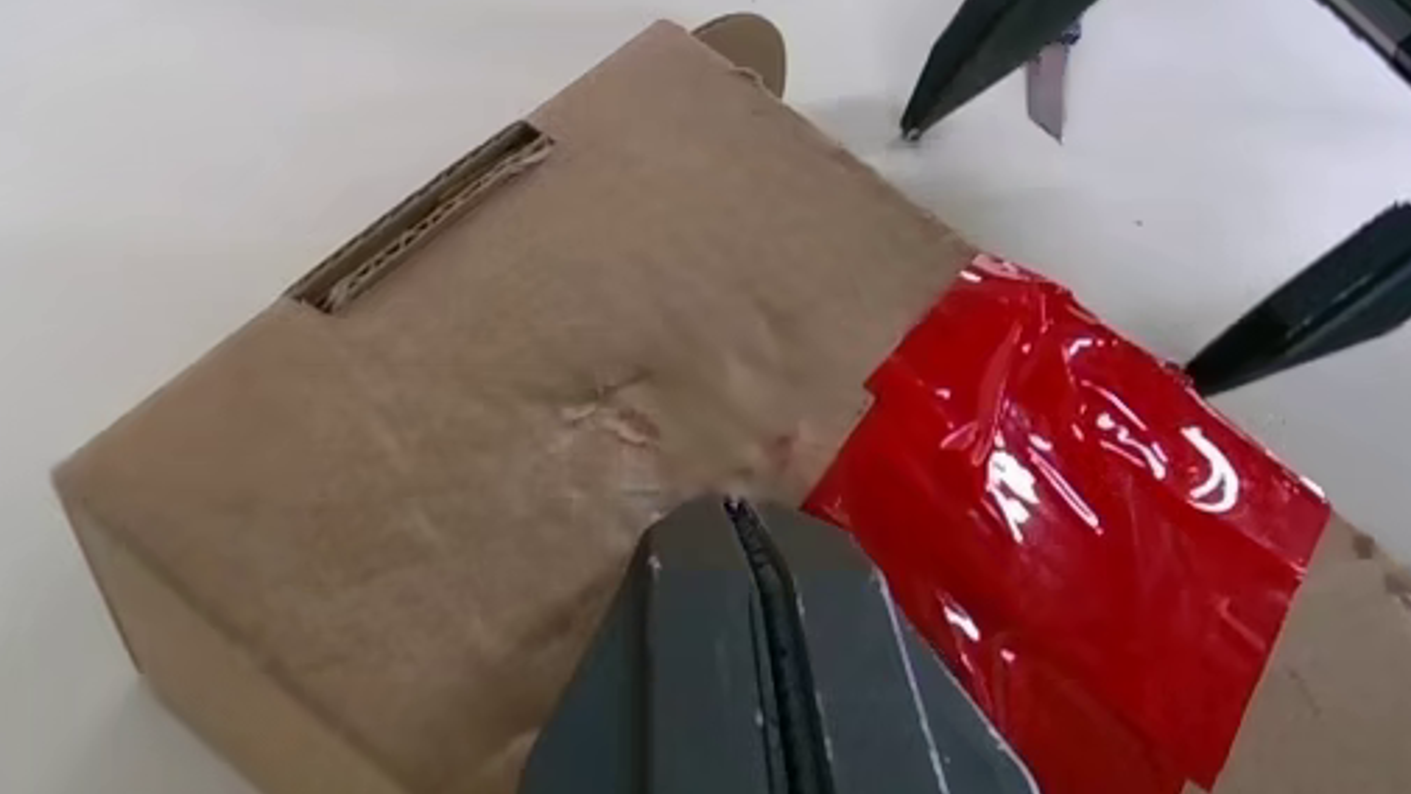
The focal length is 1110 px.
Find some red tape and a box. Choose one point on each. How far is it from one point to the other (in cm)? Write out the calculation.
Red tape: at (1096, 549), depth ≈ 11.0 cm
Box: at (359, 529), depth ≈ 9.8 cm
Gap across the image ≈ 7.1 cm
Depth gap = 11.0 - 9.8 = 1.2 cm
Distance = sqrt(gap across the image^2 + depth gap^2) = sqrt(7.1^2 + 1.2^2) = 7.2 cm
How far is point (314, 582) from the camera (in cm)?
9.5
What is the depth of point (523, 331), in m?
0.11
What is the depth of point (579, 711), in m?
0.07
